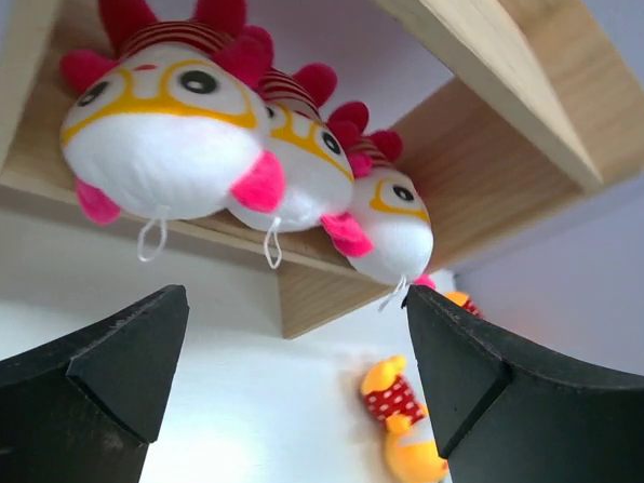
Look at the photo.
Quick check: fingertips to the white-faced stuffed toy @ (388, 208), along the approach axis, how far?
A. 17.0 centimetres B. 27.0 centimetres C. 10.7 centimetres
A. 17.0 centimetres
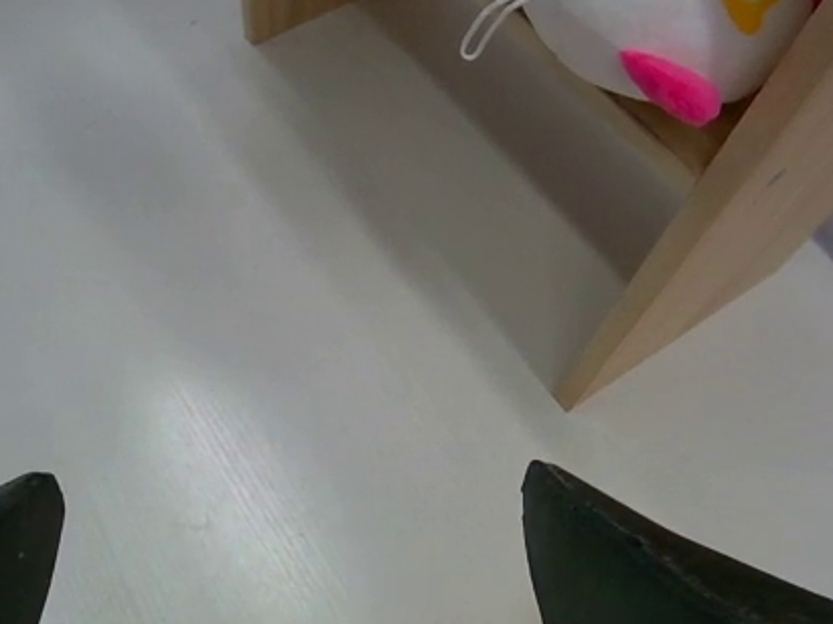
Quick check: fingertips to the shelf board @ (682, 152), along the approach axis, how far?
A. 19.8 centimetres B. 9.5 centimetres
A. 19.8 centimetres
